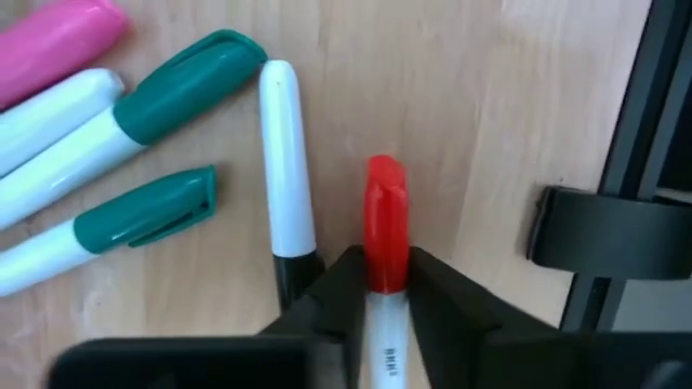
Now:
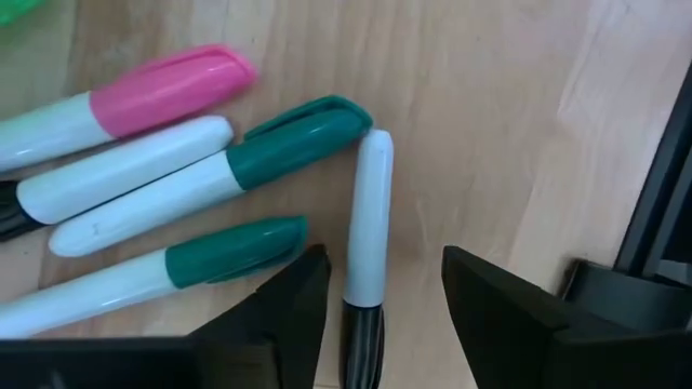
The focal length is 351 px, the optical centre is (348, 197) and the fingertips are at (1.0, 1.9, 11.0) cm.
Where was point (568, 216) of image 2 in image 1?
[529, 141]
